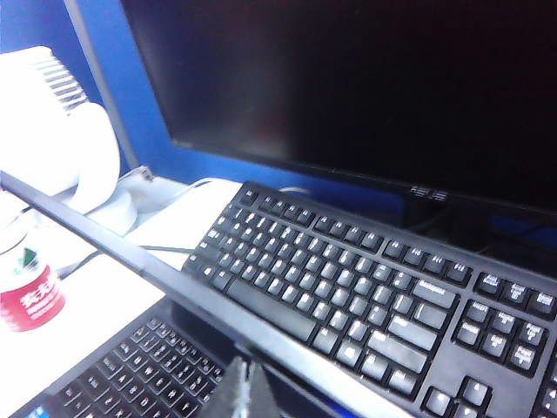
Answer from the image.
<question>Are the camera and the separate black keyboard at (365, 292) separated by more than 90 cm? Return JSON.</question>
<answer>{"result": false}</answer>
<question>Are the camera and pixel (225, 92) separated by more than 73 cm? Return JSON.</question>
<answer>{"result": false}</answer>
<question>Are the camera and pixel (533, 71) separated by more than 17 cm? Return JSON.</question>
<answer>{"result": true}</answer>
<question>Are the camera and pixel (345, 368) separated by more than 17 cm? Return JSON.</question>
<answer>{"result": true}</answer>
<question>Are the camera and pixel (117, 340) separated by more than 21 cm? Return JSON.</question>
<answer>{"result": true}</answer>
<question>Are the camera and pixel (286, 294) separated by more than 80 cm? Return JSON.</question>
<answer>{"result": false}</answer>
